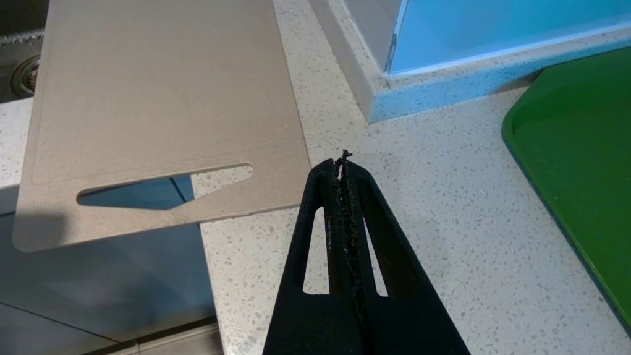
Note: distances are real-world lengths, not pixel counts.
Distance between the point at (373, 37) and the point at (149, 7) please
271 millimetres
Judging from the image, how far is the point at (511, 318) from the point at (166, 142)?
335 millimetres
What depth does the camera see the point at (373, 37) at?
361 millimetres
